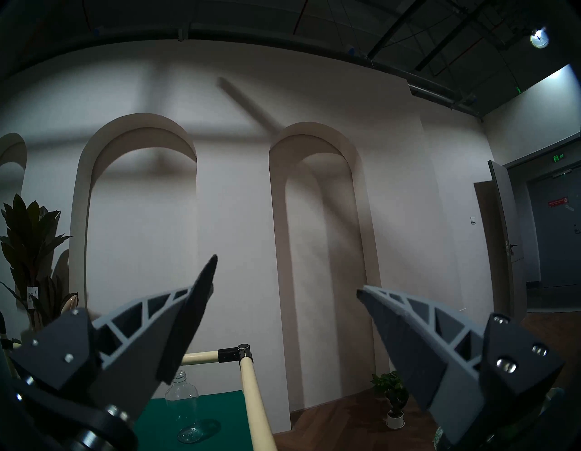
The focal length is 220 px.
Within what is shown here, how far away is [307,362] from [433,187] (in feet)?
6.292

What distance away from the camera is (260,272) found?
142.3 centimetres

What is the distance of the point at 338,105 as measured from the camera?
1881 mm

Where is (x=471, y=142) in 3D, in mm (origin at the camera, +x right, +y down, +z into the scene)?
(2624, -1188, 2723)

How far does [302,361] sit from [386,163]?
68.99 inches

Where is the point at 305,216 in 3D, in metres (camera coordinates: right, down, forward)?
(0.145, -0.080, 1.789)

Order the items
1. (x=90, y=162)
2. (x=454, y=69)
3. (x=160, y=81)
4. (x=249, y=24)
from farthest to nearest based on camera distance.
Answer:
1. (x=454, y=69)
2. (x=249, y=24)
3. (x=160, y=81)
4. (x=90, y=162)

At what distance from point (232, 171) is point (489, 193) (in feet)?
10.754

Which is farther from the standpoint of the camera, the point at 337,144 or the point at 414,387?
the point at 337,144

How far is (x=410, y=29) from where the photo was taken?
3125 millimetres

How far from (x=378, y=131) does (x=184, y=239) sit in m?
1.882

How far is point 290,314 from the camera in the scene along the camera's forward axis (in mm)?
1601

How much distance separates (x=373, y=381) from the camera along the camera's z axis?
1.387m

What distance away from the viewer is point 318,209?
1.833 m

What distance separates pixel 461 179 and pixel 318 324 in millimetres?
2474

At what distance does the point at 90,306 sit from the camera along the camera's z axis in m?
1.252

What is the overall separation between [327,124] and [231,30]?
121.9cm

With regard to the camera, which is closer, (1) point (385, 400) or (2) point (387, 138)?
(1) point (385, 400)

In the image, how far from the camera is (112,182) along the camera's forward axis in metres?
1.438

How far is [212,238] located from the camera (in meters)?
1.385

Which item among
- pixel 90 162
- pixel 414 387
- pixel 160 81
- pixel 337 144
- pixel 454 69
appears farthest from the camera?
pixel 454 69

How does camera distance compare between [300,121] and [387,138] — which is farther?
[387,138]

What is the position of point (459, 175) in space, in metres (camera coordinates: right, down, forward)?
(2.125, -0.624, 2.467)
